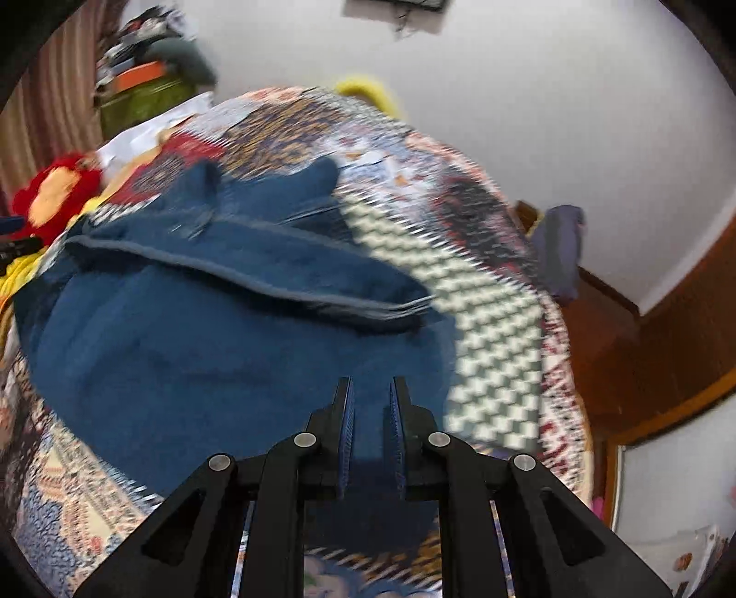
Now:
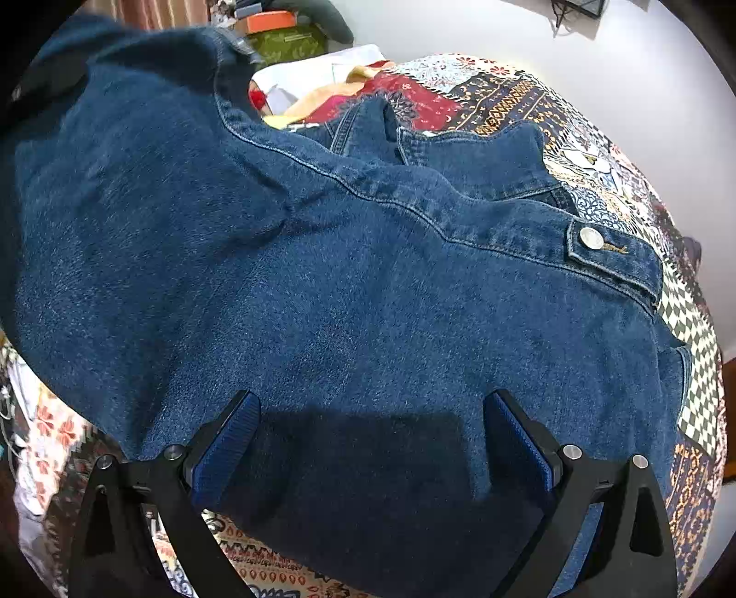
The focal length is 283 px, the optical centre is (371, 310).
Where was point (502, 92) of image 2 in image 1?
[270, 120]
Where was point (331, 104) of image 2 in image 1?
[132, 177]
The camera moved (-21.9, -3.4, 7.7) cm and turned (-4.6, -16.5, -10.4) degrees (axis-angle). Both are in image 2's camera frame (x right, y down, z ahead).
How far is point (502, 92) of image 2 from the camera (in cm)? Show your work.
Match in image 1: (270, 120)
Lens distortion: too large to triangulate
Depth: about 33.0 cm
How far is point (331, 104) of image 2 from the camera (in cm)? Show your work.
Match in image 1: (132, 177)
Lens distortion: too large to triangulate
Depth: about 34.2 cm
